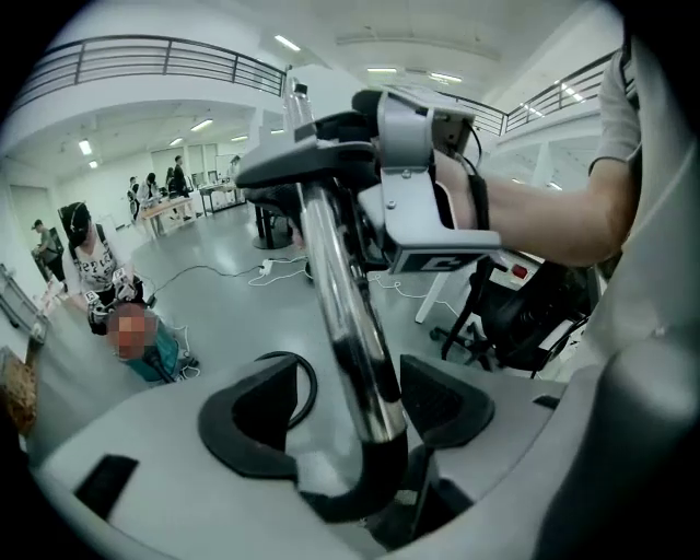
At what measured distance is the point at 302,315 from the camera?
1146mm

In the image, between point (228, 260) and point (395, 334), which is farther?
point (228, 260)

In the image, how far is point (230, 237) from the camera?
2.01 m

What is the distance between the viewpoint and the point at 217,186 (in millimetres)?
2744

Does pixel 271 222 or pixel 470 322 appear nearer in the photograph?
pixel 470 322

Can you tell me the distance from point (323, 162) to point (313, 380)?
923mm

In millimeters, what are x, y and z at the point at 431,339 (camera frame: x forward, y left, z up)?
(1082, -588, -453)

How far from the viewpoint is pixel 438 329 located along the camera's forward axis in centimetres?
106.4

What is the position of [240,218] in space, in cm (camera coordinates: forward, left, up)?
(267.8, 205.8, 110.5)

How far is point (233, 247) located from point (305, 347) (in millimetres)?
1663

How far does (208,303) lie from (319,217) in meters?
1.49

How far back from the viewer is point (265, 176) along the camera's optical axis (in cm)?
11.9

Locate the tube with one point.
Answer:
[343,317]

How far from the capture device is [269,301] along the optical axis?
1212mm

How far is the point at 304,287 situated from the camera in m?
1.39

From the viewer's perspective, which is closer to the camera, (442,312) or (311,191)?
(311,191)

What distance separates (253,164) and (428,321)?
54.82 inches

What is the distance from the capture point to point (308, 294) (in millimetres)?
1325
